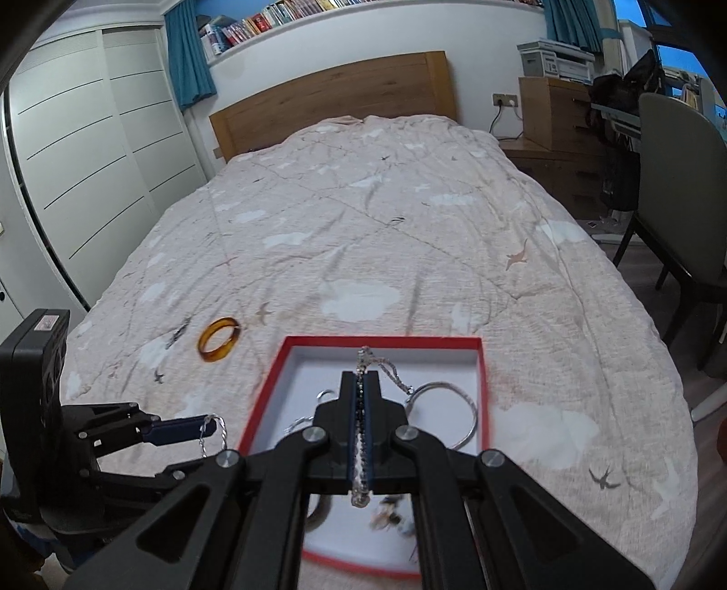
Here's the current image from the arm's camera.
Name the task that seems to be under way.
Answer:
Sorting bracelets into a tray
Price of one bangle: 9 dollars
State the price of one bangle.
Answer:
9 dollars
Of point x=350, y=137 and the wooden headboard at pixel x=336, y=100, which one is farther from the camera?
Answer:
The wooden headboard at pixel x=336, y=100.
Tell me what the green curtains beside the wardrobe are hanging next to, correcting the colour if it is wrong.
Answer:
The curtain is blue-teal, beside a bookshelf
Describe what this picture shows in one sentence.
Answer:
Black robotic grippers are over a bed in a bedroom, where a shallow red-rimmed tray holds several bracelets and other jewellery-like items.
